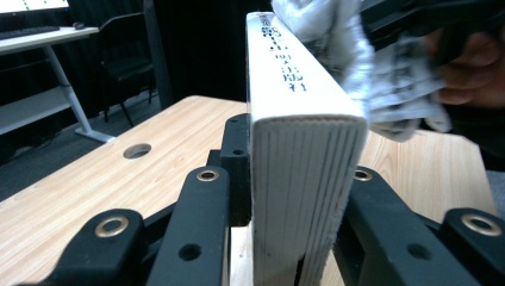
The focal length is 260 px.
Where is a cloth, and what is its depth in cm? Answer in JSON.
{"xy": [388, 79], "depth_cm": 15.0}
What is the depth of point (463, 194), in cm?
32.2
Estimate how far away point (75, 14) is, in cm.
179.0
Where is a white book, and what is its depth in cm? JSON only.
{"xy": [307, 119], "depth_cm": 4.8}
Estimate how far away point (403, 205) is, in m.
0.06
